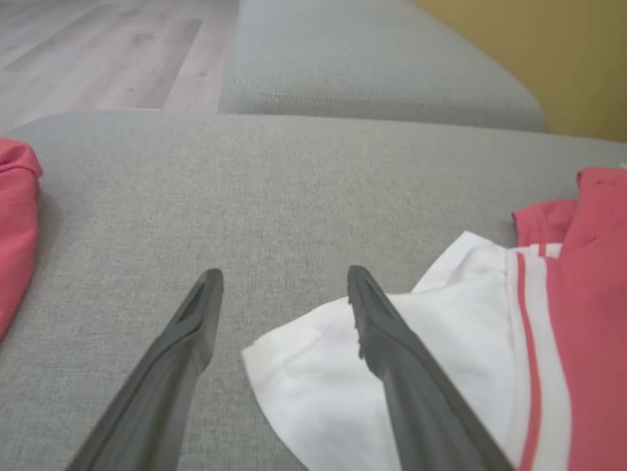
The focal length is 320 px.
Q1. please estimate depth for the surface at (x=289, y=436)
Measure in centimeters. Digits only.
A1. 13.1

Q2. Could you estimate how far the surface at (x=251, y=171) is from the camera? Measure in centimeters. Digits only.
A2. 25.7

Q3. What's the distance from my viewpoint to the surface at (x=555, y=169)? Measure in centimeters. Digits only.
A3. 31.6

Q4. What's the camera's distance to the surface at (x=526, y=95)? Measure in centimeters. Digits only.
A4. 59.4

